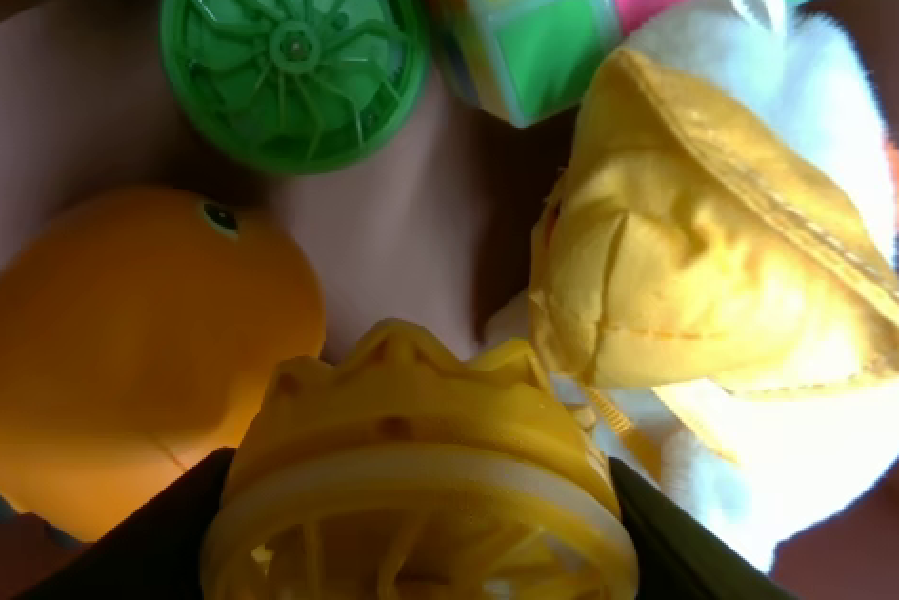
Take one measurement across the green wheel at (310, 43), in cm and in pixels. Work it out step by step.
Real span ≈ 4.9 cm
Edges: (162, 43), (425, 43)
Apparent span = 425 − 162 = 263 px
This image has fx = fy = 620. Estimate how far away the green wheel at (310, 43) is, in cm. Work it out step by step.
Depth = focal length × real span ÷ apparent span = 620 × 4.9 ÷ 263 = 11.6 cm
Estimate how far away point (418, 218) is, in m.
0.159
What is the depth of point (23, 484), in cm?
10.2
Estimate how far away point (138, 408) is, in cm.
10.0
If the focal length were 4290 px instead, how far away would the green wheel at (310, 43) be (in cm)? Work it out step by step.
Depth = focal length × real span ÷ apparent span = 4290 × 4.9 ÷ 263 = 79.9 cm
